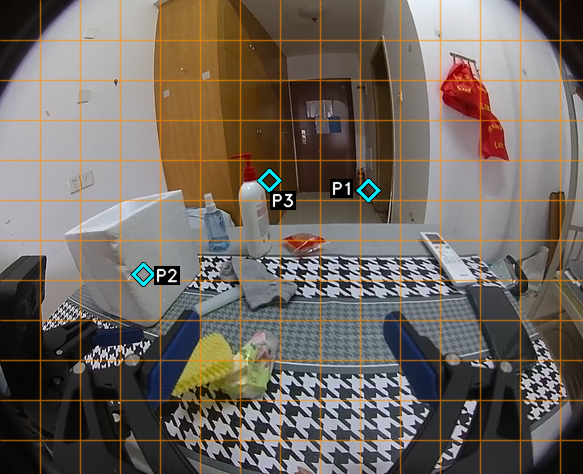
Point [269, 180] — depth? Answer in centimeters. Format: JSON {"result_cm": 230.3}
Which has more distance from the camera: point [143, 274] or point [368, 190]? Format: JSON {"result": "point [368, 190]"}
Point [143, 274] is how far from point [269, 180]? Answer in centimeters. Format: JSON {"result_cm": 217.9}
